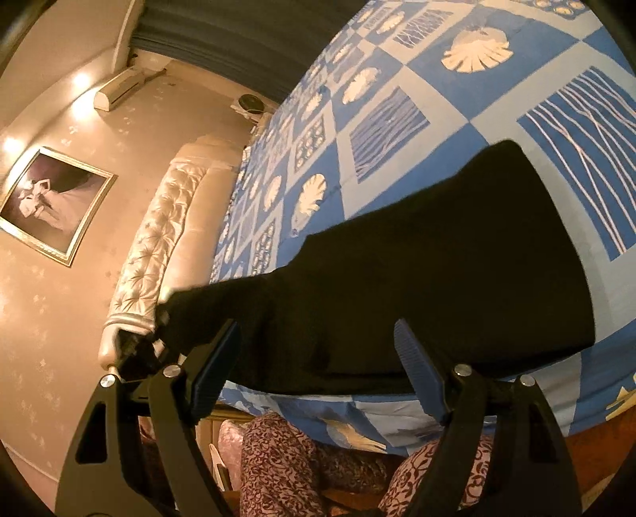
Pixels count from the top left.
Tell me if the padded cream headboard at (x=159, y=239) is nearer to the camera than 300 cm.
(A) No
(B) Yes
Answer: B
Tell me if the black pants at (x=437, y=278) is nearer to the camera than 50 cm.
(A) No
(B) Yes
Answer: B
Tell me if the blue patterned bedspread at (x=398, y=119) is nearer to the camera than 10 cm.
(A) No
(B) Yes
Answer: A
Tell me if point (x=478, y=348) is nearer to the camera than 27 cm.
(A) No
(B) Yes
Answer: B
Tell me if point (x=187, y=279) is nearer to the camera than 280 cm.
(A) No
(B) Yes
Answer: B
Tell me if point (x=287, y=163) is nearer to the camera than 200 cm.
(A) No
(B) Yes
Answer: B
